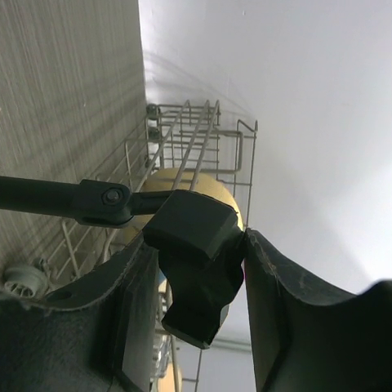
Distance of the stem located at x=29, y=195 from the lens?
16.0 cm

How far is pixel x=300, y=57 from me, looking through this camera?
56.6 cm

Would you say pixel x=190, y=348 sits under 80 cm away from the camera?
no

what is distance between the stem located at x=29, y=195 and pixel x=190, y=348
102.0 cm

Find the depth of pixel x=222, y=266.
12.3 cm

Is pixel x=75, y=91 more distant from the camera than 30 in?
no

